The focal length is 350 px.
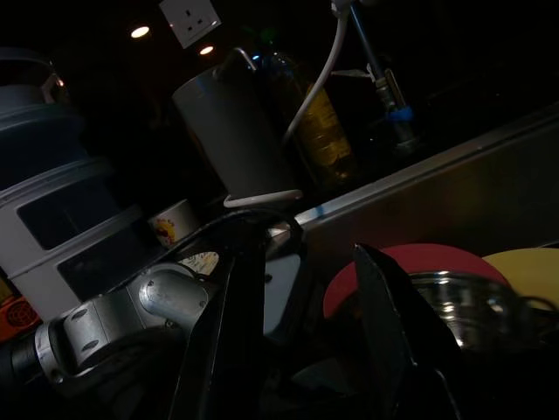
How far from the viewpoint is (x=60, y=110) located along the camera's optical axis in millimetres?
562

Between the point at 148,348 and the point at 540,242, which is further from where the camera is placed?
the point at 540,242

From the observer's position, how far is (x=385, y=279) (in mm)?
87

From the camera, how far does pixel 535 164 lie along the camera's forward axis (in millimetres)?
424

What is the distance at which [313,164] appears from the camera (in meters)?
0.579

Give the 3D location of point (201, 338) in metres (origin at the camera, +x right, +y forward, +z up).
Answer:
(-0.016, 0.075, -0.028)

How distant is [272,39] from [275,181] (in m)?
0.212

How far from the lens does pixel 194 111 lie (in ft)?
1.687

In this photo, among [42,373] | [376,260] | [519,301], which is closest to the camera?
[376,260]

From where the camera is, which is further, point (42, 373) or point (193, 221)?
point (193, 221)

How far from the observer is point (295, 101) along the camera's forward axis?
54.5 cm

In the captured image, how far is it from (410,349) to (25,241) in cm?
58.5

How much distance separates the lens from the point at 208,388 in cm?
6.3

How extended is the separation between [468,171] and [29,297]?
65.8 cm

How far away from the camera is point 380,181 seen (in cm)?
49.6

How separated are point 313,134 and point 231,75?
0.498ft

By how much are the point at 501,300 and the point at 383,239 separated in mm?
208

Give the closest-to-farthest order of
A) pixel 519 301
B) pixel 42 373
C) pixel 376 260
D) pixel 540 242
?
1. pixel 376 260
2. pixel 42 373
3. pixel 519 301
4. pixel 540 242

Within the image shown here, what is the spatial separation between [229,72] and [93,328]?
14.86 inches

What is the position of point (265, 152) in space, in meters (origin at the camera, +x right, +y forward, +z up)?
(-0.018, 0.524, 0.079)

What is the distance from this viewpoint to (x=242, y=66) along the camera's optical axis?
50.5 centimetres

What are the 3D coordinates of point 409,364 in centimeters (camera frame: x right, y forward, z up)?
(2.5, 6.7, -3.0)

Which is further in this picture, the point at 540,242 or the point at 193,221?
the point at 193,221
